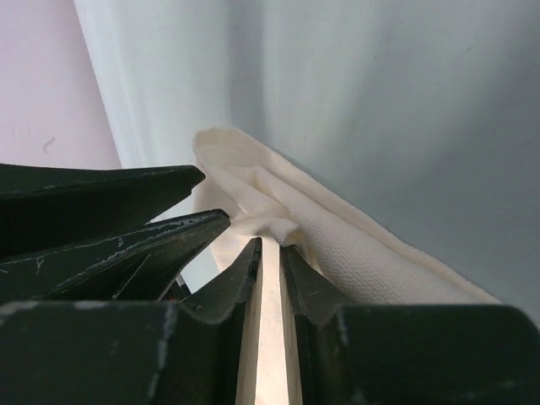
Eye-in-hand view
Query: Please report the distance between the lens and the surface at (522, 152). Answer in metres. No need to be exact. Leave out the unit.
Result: 0.07
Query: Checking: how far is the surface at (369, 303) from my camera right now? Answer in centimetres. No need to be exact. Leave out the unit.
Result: 10
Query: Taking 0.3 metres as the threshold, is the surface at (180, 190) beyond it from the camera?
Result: No.
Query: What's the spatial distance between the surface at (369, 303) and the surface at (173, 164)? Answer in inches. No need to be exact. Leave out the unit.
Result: 10
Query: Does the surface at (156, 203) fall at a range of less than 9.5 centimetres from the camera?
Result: No.
